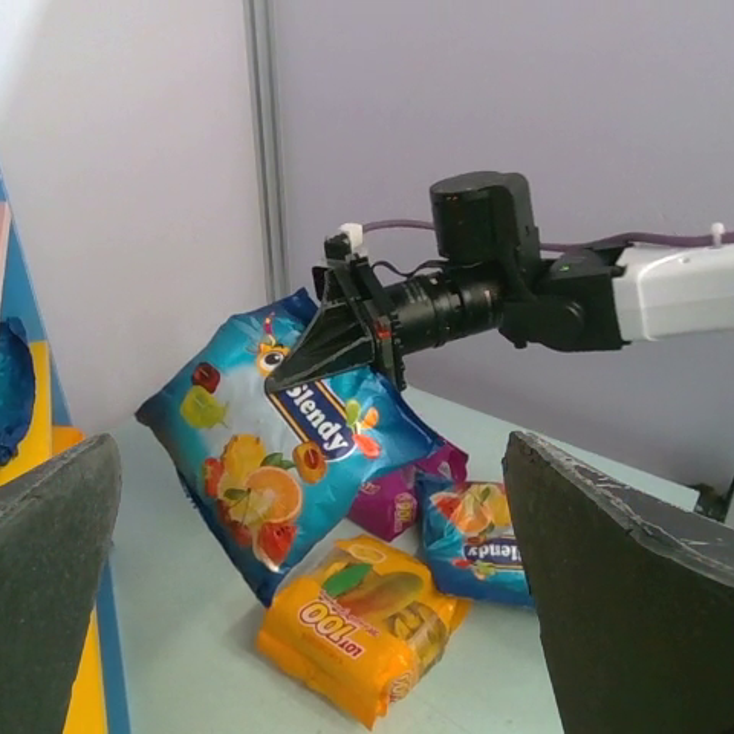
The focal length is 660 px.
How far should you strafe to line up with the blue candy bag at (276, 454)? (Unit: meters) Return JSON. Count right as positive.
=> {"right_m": -0.027}
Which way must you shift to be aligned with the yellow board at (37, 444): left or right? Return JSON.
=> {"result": "left"}
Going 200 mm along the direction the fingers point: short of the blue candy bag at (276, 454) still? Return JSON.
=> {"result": false}
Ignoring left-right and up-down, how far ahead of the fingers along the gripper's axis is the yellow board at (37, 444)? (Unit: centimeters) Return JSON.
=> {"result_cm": 17.7}
